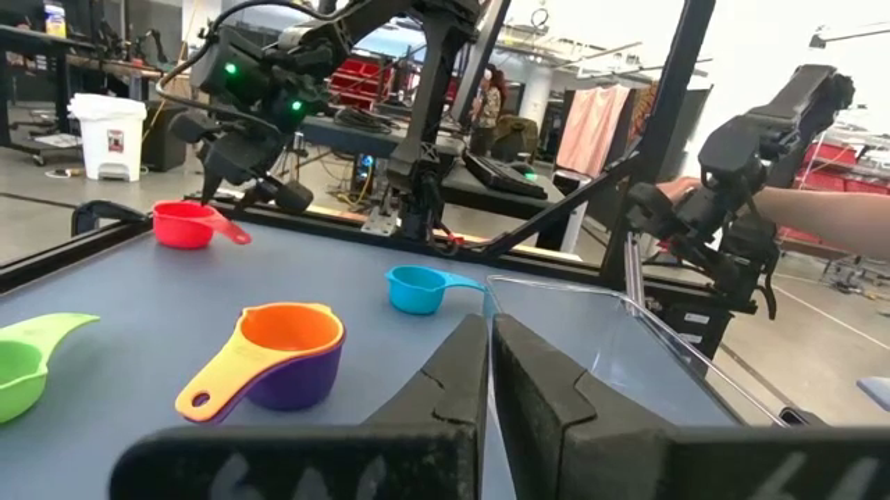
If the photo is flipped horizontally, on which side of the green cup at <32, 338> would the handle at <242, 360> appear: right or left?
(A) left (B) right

(A) left

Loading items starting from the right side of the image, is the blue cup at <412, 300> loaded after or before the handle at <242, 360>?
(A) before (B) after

(A) before

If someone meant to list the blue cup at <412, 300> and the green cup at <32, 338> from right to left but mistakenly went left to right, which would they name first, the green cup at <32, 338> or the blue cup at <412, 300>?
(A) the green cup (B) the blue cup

(A) the green cup

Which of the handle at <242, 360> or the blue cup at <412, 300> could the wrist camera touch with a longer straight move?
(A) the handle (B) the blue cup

(B) the blue cup

